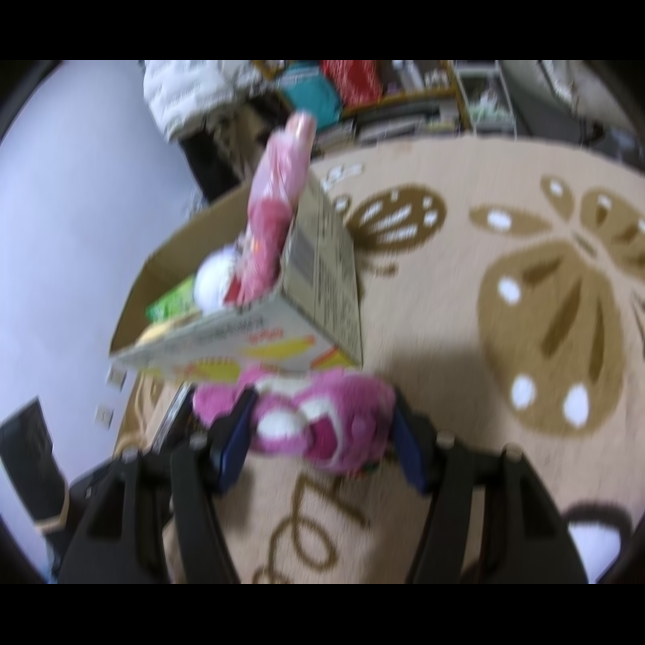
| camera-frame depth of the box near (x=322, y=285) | 14.3 centimetres. |
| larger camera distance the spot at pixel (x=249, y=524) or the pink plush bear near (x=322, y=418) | The spot at pixel (x=249, y=524). |
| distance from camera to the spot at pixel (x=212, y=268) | 19.5 centimetres. |
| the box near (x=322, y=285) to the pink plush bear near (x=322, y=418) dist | 7.8 centimetres. |
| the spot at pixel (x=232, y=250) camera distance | 20.5 centimetres. |
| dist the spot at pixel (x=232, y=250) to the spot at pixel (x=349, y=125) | 99.4 centimetres. |
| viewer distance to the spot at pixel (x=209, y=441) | 7.2 centimetres. |
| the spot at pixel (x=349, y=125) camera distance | 78.6 centimetres. |
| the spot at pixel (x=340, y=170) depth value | 37.3 centimetres. |
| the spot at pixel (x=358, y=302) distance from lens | 22.0 centimetres. |
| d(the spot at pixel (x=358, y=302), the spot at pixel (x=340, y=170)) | 29.6 centimetres. |
